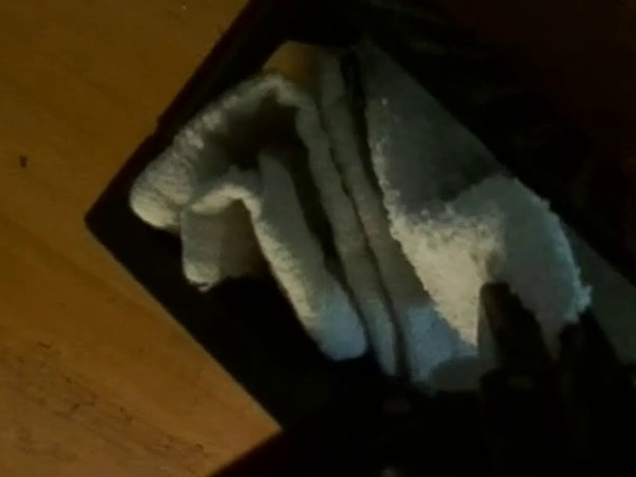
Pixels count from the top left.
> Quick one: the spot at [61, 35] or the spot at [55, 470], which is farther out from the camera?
The spot at [55, 470] lies farther out.
